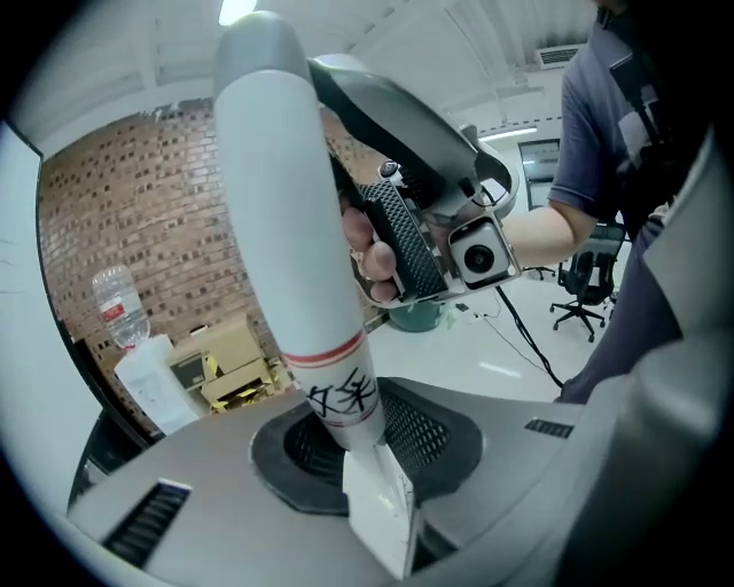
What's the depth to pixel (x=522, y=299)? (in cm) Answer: I'd estimate 173.7 centimetres.
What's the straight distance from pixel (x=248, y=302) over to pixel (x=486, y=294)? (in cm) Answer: Roughly 273.6 centimetres.
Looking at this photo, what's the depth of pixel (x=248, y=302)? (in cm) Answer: That's 111.1 centimetres.
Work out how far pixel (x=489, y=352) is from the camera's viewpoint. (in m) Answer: Maybe 1.183 metres.
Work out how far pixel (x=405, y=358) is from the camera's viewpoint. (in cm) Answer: I'd say 140.1 centimetres.
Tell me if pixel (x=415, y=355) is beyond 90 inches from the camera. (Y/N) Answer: N.
